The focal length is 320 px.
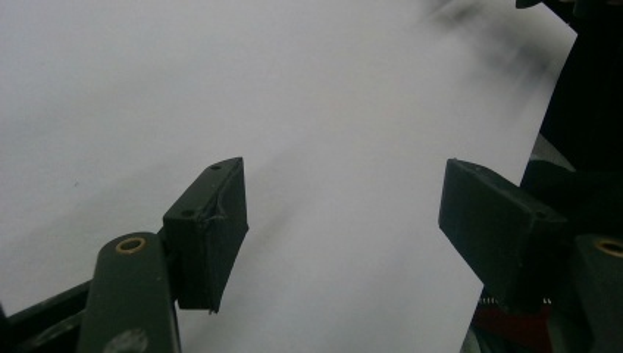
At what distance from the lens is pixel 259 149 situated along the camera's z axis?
0.17 m

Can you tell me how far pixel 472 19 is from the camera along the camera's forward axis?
0.35m

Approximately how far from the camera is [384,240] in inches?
7.03

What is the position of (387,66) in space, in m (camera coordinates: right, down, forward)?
(0.060, -0.087, 0.251)

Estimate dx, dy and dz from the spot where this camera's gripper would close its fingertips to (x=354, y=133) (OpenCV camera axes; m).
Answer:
(0.018, -0.030, 0.095)

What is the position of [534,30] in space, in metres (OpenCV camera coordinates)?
(0.279, -0.184, 0.397)

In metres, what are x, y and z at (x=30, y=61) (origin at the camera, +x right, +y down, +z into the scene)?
(-0.133, -0.055, 0.150)

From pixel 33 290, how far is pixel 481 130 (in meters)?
0.29

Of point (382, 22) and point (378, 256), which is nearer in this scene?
point (378, 256)

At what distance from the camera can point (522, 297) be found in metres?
0.08

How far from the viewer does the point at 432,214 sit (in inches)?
7.91

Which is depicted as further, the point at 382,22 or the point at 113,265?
the point at 382,22

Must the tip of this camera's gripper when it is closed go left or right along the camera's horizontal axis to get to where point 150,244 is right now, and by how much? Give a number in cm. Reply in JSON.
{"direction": "left", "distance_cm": 4.5}

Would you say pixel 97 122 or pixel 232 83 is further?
pixel 232 83

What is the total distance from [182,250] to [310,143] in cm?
12.7

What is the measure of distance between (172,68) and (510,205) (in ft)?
0.57

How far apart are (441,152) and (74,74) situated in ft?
0.74

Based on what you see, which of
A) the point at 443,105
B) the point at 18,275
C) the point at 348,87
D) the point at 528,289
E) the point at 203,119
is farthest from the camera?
the point at 443,105

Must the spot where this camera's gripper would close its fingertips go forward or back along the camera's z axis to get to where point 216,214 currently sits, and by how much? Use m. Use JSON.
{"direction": "back", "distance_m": 0.033}

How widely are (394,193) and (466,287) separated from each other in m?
0.07

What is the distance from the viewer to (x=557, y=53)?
39.1cm

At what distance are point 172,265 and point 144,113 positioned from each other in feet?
0.38

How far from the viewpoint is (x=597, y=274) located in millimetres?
58

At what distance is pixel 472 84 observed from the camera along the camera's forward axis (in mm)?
287

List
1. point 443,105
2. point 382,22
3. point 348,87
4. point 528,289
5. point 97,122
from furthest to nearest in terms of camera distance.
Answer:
point 382,22
point 443,105
point 348,87
point 97,122
point 528,289

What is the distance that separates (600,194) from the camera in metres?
0.27

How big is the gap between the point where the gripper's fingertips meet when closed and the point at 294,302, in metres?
0.07
